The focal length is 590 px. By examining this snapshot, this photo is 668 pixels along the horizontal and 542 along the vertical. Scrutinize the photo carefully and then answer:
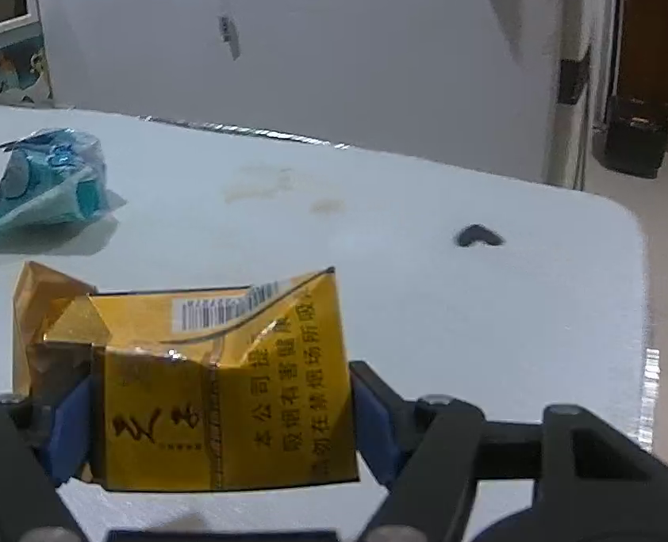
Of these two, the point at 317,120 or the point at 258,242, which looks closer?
the point at 258,242

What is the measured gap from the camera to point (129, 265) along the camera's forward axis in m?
0.318

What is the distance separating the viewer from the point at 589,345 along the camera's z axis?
25.5 centimetres

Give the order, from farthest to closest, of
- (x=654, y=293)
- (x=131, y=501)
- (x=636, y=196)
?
1. (x=636, y=196)
2. (x=654, y=293)
3. (x=131, y=501)

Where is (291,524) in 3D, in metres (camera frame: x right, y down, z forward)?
(-0.012, 0.085, 0.186)

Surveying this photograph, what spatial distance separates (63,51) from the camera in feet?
3.977

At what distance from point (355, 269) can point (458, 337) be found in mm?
73

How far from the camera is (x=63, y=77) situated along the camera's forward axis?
4.104 ft

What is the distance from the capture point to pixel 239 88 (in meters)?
1.077

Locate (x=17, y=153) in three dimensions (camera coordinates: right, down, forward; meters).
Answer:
(-0.194, -0.072, 0.323)

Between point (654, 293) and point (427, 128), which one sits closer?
point (427, 128)

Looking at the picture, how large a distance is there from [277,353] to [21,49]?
1.376m

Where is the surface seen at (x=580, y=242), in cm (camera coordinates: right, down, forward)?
(14.5, -1.4, 32.6)

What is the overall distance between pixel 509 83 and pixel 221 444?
866 millimetres

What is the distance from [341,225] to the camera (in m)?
0.349

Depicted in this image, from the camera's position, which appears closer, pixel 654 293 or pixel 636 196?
pixel 654 293

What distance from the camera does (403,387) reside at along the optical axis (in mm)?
241

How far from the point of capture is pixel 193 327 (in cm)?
12.0

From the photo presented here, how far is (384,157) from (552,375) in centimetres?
23.3

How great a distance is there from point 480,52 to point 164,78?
0.646 m

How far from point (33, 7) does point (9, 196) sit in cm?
112.6

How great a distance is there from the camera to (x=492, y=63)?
2.802 ft

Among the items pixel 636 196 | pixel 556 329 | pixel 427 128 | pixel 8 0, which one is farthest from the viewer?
pixel 636 196
